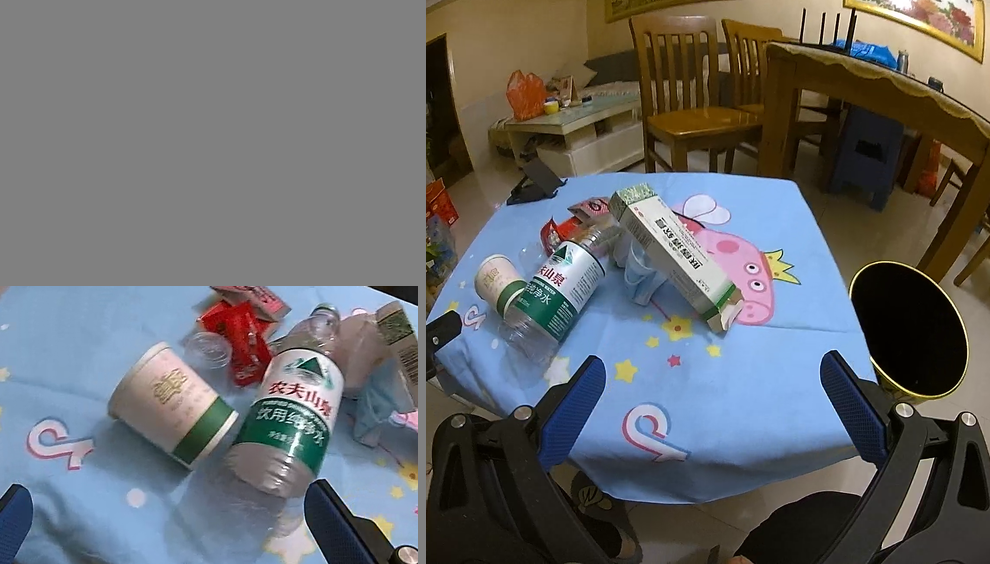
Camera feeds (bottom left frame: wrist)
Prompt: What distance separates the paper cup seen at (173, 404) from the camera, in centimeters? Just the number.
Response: 20.9

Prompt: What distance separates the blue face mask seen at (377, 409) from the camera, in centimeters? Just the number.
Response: 23.6

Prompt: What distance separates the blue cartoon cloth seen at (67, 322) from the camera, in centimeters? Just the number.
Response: 34.3

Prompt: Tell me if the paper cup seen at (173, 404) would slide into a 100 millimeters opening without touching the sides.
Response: Yep.

